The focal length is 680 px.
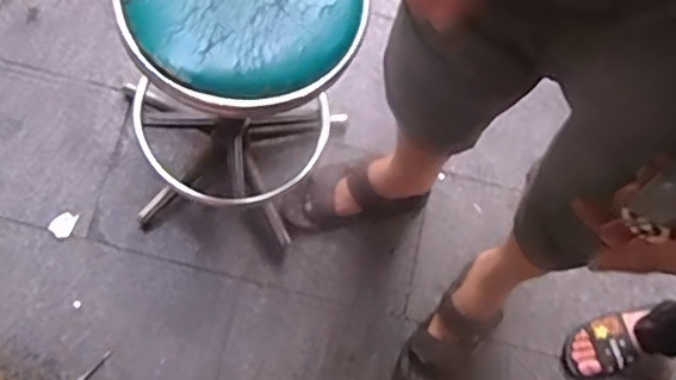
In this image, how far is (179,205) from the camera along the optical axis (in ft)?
4.28

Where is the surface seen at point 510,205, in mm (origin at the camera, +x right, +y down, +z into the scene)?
(344, 32, 1406)

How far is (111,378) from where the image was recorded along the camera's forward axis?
119.8cm

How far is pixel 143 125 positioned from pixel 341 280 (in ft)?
1.56

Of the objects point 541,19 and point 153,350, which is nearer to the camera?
point 541,19

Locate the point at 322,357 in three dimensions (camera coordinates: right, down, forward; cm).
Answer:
(-3.0, 31.4, 126.5)

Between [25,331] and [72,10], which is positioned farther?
[72,10]

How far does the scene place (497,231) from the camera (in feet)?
4.55

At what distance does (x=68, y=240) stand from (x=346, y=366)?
58.5 cm

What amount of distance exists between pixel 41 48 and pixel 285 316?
772 mm

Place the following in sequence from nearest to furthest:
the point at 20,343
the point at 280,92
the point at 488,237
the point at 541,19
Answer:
the point at 541,19
the point at 280,92
the point at 20,343
the point at 488,237

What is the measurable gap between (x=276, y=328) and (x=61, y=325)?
0.40m

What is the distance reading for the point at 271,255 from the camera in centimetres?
131.8

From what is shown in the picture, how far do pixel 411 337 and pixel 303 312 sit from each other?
210 millimetres

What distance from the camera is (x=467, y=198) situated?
1412mm

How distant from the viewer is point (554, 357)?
133.2cm

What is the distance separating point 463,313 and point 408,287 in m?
0.14

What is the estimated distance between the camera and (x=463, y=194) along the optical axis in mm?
1409

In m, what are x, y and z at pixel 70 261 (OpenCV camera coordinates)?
(-0.514, 0.138, 1.267)

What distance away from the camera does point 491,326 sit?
4.243 feet

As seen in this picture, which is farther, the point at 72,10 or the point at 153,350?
the point at 72,10

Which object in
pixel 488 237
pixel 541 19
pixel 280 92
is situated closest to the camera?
pixel 541 19

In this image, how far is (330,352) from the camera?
1.27 m
